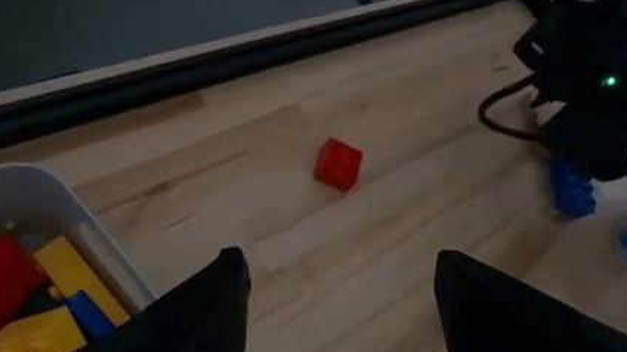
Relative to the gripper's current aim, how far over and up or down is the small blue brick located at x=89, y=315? Left by 0.117m and down by 0.082m
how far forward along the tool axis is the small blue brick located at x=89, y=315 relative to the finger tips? About 0.104m
